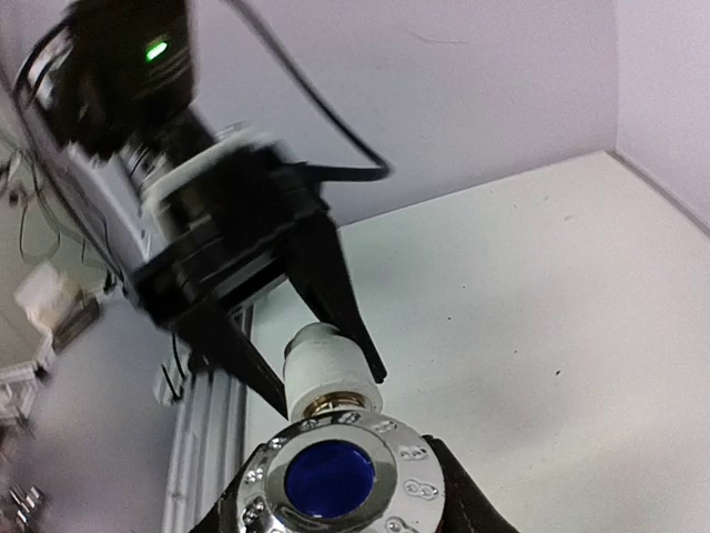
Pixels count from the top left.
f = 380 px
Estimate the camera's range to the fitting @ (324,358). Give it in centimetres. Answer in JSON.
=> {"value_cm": 14.9}
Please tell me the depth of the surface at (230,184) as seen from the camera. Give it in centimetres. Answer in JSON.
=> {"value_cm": 16.6}
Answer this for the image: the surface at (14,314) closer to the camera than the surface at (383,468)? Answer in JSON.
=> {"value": false}
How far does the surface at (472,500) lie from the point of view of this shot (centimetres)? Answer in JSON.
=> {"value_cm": 6.4}
